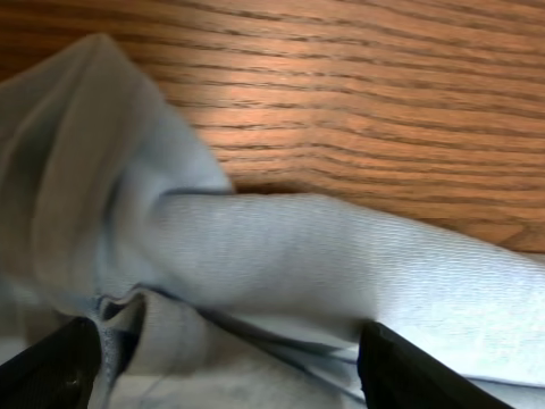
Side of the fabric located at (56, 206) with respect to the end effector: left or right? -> Left
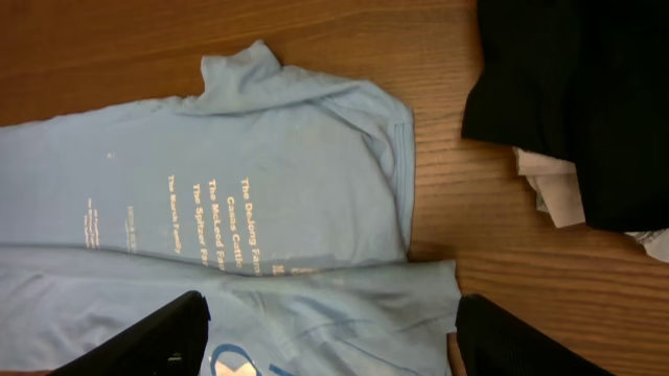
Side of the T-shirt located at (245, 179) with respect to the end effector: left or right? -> Left
